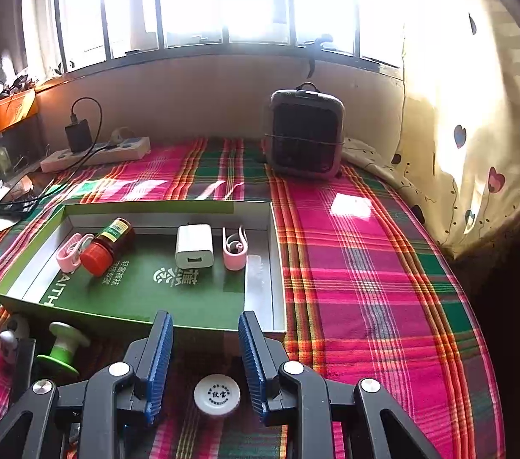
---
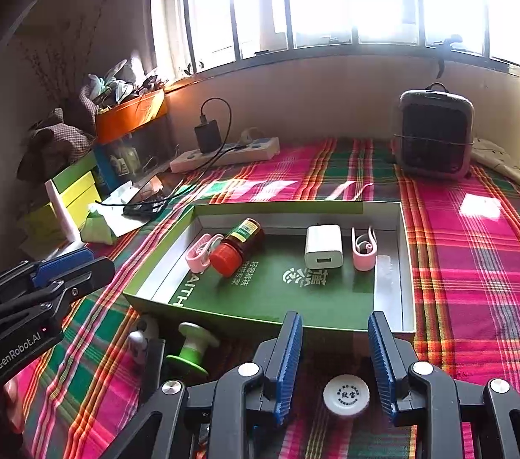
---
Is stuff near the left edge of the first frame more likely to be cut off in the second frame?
No.
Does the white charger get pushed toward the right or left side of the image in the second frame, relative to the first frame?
Right.
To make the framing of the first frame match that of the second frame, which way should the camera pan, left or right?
Left.
